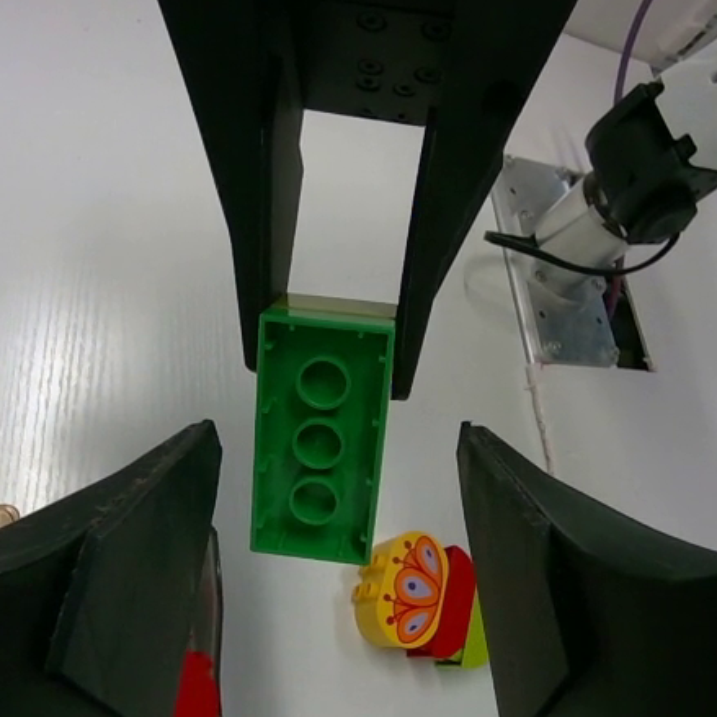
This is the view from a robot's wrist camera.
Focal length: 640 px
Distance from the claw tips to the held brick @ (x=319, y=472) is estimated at 0.8 in.
